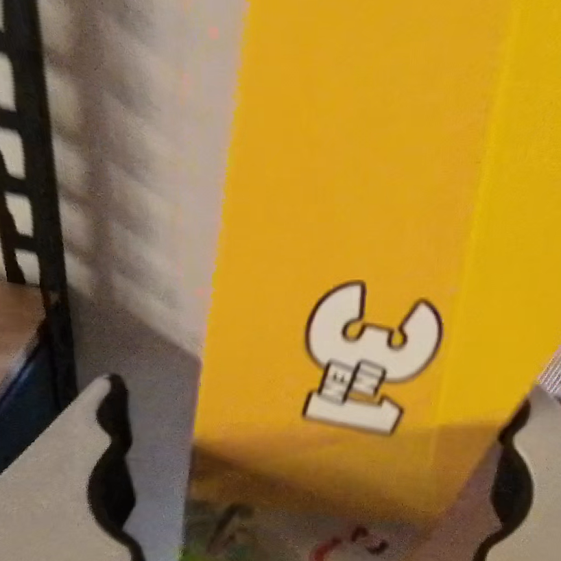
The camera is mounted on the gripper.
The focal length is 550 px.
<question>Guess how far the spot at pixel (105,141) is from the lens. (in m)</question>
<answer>0.295 metres from the camera.</answer>
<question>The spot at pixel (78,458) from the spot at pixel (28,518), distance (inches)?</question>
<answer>It comes to 0.6 inches.</answer>
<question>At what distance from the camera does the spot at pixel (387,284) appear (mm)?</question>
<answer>It's 87 millimetres away.</answer>
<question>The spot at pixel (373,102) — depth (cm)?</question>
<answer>About 7.5 centimetres.</answer>
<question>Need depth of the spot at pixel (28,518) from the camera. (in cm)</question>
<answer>The camera is 8.3 centimetres from the spot at pixel (28,518).</answer>
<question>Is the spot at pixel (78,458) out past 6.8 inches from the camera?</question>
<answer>Nope.</answer>
